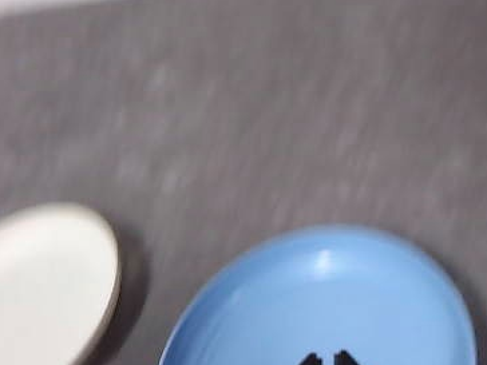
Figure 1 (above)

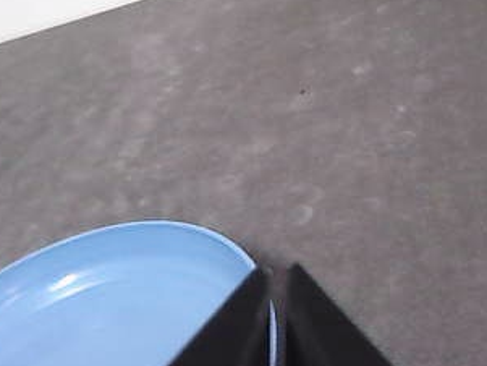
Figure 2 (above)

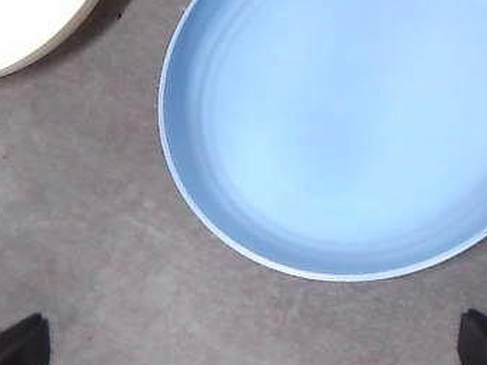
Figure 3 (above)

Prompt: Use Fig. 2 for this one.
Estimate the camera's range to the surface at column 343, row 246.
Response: about 33.7 cm

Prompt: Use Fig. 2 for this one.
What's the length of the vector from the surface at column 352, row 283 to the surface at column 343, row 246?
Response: about 2.5 cm

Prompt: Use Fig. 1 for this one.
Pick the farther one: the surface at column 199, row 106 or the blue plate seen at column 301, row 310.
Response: the surface at column 199, row 106

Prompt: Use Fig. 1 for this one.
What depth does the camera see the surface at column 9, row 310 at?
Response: about 51.8 cm

